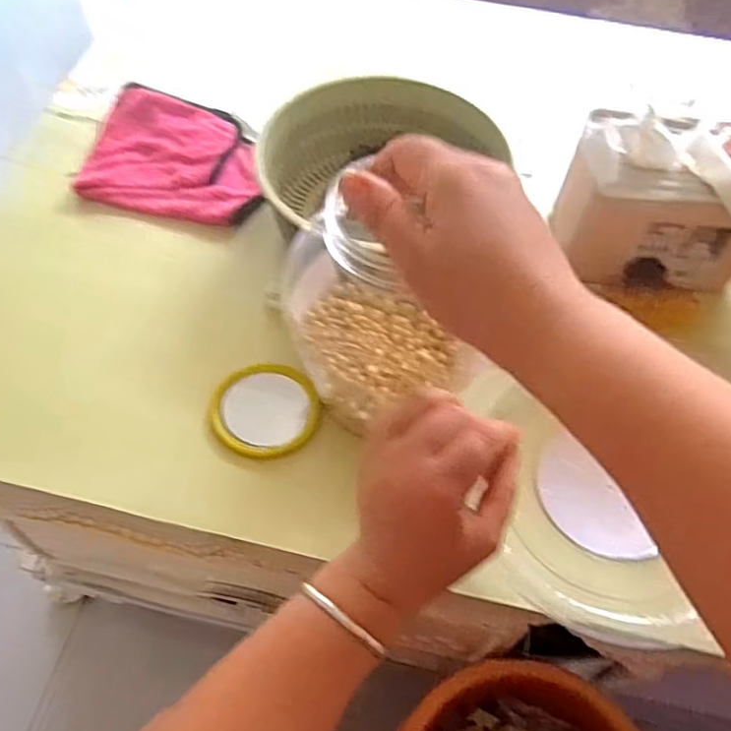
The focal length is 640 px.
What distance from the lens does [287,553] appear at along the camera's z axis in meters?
0.470

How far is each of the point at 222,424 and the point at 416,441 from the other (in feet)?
0.693

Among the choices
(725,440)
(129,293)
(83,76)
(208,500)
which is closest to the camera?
(725,440)

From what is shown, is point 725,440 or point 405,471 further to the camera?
point 405,471

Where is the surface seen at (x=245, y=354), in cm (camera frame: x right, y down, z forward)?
(-11.2, -0.8, 59.4)

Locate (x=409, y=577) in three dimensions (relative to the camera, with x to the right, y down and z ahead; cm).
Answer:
(2.4, 11.6, 33.7)

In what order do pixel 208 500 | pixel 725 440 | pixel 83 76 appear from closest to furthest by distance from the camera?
pixel 725 440 → pixel 208 500 → pixel 83 76

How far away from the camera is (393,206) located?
0.302 m

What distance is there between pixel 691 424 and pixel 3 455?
0.516m

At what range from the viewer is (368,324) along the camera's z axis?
0.493 meters

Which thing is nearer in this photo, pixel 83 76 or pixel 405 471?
pixel 405 471

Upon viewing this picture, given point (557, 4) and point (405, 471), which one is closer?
point (405, 471)

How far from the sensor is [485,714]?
64.0cm

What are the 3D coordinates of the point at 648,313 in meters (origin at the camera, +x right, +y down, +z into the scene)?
(0.242, -0.042, 0.559)

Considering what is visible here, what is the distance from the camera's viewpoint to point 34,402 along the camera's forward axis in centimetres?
55.2

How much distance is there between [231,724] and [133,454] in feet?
0.986

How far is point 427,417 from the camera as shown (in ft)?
1.133

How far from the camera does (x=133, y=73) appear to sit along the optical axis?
793mm

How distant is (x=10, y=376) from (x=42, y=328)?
0.051m

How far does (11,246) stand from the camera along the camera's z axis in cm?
57.3

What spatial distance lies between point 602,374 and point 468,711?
525mm

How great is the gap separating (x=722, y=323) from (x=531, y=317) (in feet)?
1.308

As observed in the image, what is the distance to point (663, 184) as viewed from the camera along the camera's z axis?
564 millimetres
